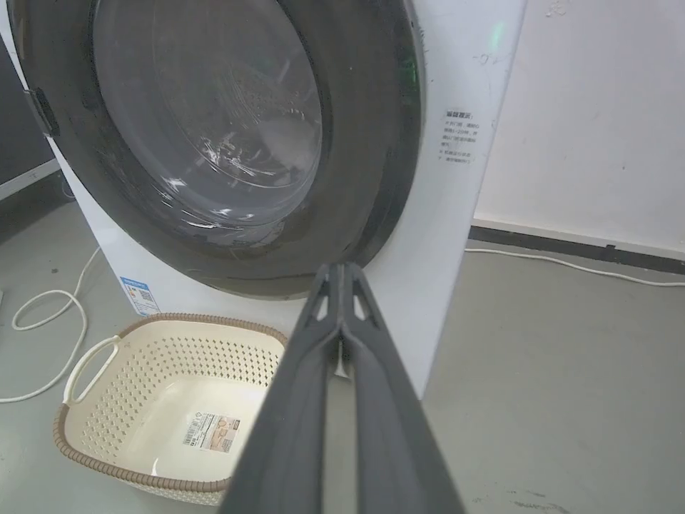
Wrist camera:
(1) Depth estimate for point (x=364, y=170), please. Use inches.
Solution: It's 12.4 in away.
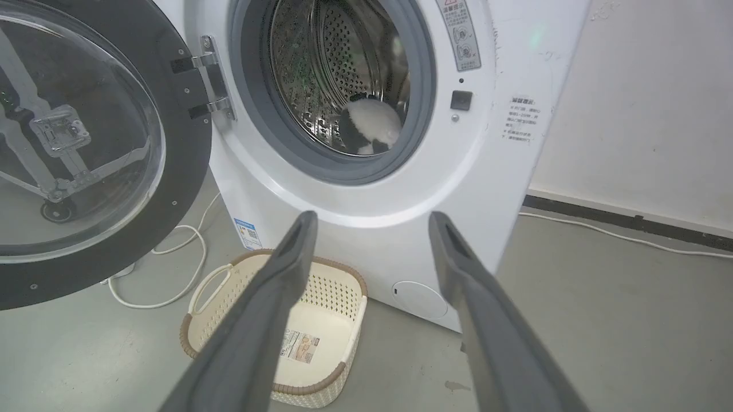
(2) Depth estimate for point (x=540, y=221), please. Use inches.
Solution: It's 34.1 in away.
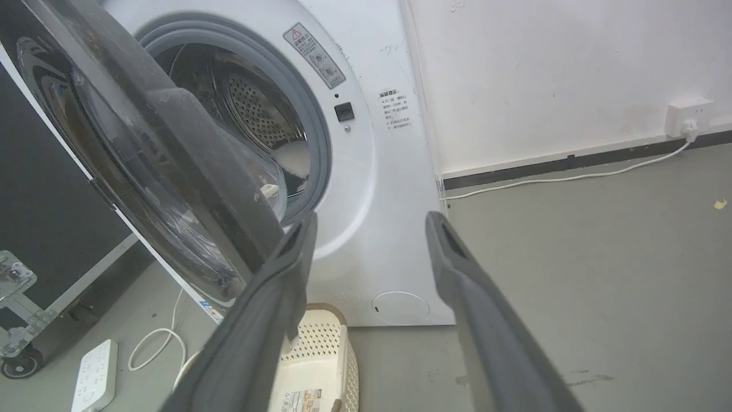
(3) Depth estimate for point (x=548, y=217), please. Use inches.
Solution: It's 29.5 in away.
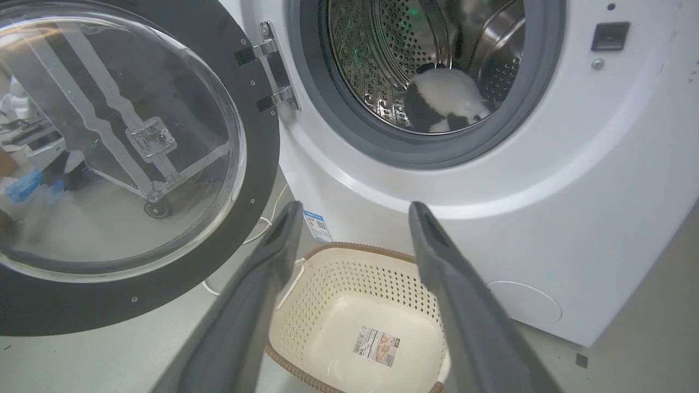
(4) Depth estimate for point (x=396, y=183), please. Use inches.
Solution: It's 17.8 in away.
